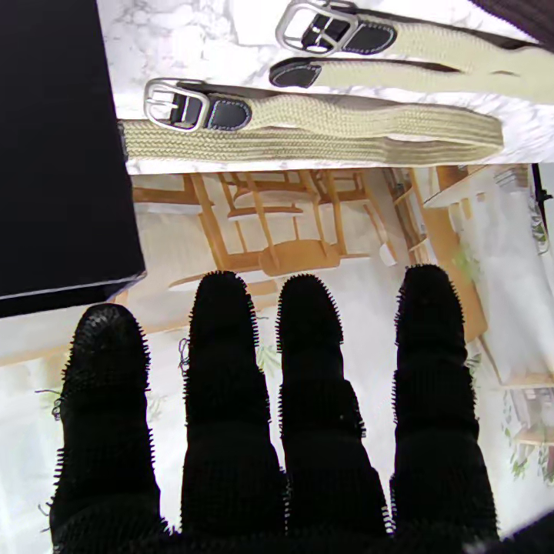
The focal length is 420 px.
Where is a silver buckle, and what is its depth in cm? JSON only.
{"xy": [168, 97], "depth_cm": 30.2}
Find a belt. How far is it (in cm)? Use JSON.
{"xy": [527, 74], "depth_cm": 37.9}
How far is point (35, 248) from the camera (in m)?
0.13
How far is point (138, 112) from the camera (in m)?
0.32
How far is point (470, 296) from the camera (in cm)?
108.4
